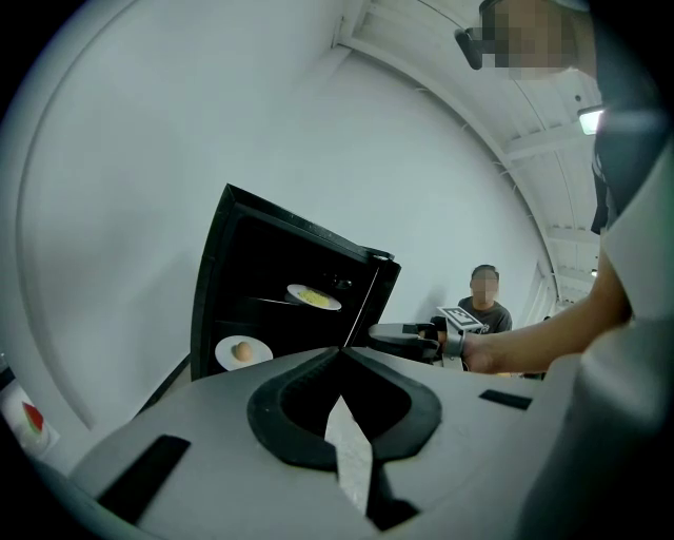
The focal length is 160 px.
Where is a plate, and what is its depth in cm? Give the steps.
Position in the image: (293, 289)
Endpoints: (288, 289), (341, 306)
Size in the image = sqrt((341 - 288)^2 + (306 - 289)^2) = 56 px
Real size: about 14.7 cm
Distance from the camera = focal length * real size / size in the image = 160 * 14.7 / 56 = 42.0 cm
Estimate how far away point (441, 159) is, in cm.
103.8
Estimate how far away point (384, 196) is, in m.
0.991
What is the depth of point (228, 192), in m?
0.185
